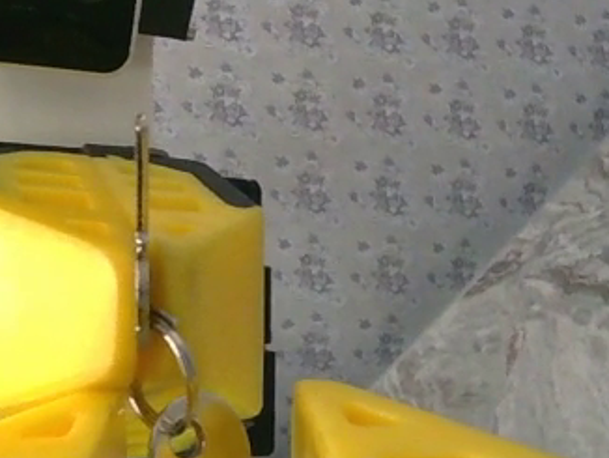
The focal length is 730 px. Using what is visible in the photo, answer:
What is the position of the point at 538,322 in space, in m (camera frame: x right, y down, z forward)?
(0.193, 0.076, 0.657)

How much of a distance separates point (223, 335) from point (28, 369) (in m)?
0.027

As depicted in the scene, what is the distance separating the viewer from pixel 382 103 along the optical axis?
2.590 ft

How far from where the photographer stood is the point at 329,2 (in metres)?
0.753

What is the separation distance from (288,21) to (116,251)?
689 mm

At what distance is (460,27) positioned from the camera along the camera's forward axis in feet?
2.619

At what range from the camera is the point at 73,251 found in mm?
92

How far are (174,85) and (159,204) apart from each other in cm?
62.8

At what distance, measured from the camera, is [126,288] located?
0.089 meters

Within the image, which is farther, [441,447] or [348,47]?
[348,47]

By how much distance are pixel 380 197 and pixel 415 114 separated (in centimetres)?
9.7

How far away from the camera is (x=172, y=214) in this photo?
11.6 centimetres

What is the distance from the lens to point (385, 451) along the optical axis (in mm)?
77

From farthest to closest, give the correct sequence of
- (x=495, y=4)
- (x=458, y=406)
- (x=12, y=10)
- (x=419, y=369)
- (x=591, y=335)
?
(x=495, y=4) > (x=419, y=369) > (x=458, y=406) > (x=591, y=335) > (x=12, y=10)

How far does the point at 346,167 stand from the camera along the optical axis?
79.2 centimetres

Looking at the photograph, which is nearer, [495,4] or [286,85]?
[286,85]

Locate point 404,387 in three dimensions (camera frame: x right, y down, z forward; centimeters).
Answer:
(9.0, 14.6, 72.3)

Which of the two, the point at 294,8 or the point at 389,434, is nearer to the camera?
the point at 389,434

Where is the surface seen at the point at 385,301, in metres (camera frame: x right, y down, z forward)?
(0.086, 0.078, 0.833)

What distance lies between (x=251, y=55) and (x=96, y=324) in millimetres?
679

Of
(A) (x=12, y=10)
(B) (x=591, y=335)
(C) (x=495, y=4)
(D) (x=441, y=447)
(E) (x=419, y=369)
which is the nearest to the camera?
(D) (x=441, y=447)

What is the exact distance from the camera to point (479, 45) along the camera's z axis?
2.652 ft

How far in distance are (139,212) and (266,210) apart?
2.195 feet
